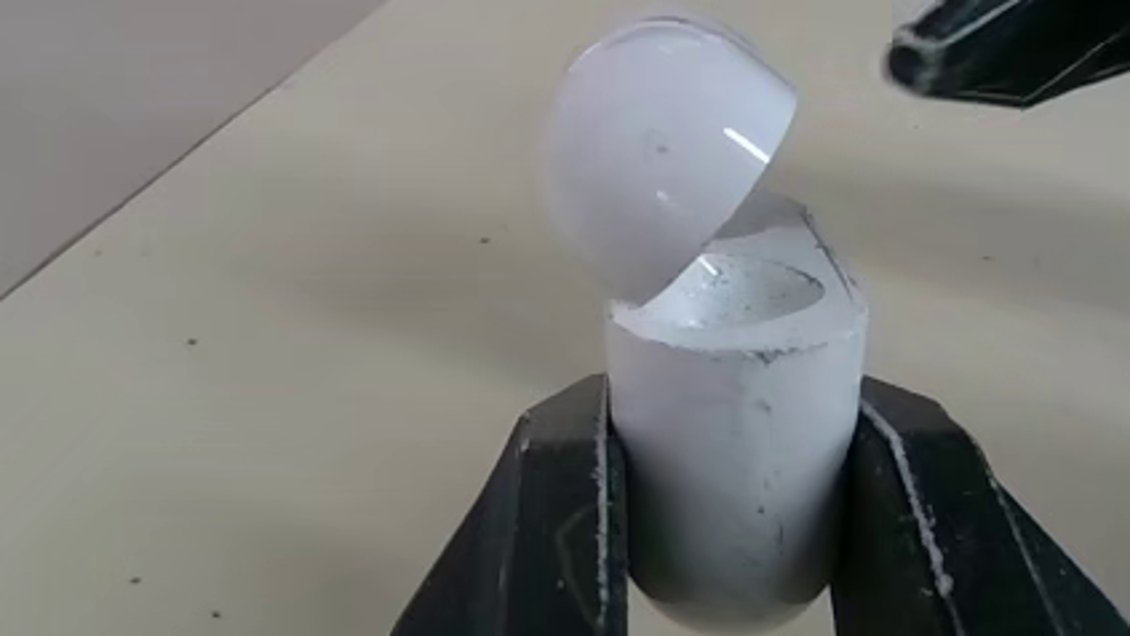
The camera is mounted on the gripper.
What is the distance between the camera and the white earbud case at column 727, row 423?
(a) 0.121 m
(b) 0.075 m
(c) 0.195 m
b
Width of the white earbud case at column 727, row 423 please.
0.019 m.
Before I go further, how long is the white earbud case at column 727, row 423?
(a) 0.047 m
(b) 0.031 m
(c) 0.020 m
a
